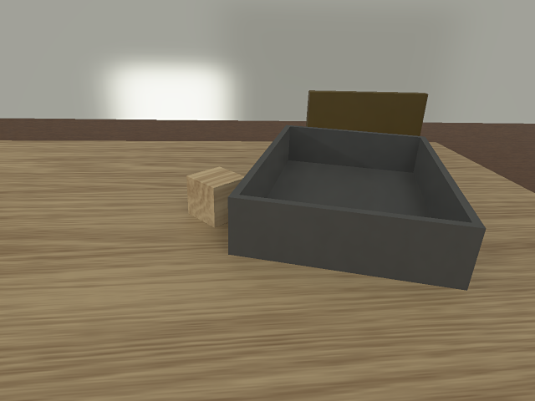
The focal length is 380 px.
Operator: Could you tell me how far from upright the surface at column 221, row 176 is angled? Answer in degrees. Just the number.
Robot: 90
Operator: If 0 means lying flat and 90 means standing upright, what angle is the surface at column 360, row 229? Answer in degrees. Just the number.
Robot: 90
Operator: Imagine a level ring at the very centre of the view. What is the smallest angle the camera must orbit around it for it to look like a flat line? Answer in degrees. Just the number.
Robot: 24
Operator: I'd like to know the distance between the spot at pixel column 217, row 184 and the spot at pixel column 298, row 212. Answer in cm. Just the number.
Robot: 8.5
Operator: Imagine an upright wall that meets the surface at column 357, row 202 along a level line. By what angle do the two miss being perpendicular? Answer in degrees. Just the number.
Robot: 0
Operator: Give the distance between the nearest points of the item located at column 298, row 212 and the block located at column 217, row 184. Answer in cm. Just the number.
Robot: 0.5
